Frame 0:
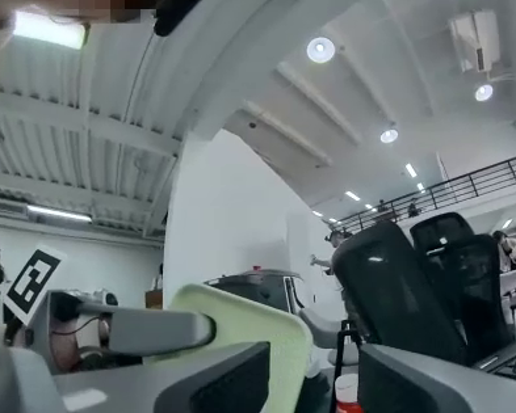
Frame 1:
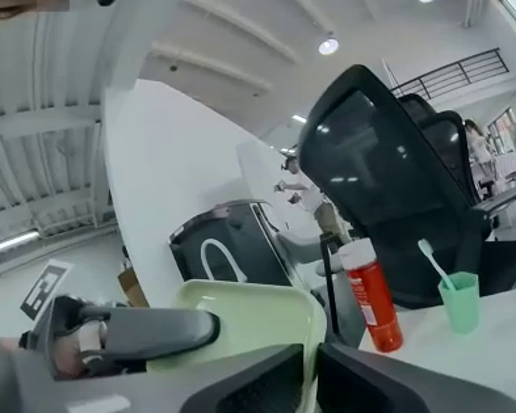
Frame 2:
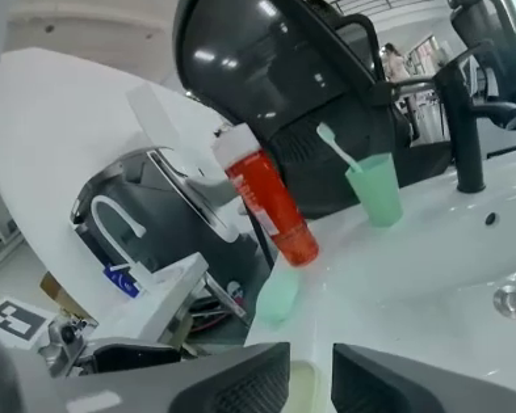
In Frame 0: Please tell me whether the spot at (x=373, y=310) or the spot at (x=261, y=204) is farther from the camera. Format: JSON {"result": "spot at (x=261, y=204)"}
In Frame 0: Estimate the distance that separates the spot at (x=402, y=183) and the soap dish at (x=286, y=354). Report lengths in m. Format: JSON {"result_m": 6.18}
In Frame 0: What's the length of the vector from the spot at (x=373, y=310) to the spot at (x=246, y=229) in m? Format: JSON {"result_m": 2.32}
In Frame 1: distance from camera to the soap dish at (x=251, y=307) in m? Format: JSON {"result_m": 0.13}
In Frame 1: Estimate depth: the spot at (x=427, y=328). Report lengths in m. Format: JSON {"result_m": 0.22}
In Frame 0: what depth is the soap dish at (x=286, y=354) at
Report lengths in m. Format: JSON {"result_m": 0.10}
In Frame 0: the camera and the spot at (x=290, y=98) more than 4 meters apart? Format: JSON {"result": true}
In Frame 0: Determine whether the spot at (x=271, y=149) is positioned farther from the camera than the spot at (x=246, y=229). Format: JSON {"result": true}
